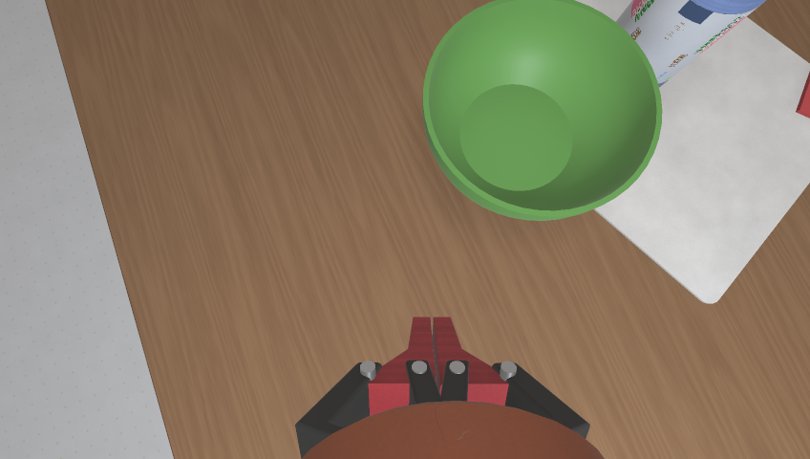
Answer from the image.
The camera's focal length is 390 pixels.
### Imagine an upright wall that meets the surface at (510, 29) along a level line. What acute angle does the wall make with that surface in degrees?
17 deg

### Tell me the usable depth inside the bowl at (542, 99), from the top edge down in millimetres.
57 millimeters

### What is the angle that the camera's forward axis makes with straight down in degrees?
10 deg

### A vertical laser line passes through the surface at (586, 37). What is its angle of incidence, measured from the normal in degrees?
79 deg

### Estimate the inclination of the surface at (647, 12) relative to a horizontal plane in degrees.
90 deg

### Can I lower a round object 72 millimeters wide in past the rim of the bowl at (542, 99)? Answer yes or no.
Yes

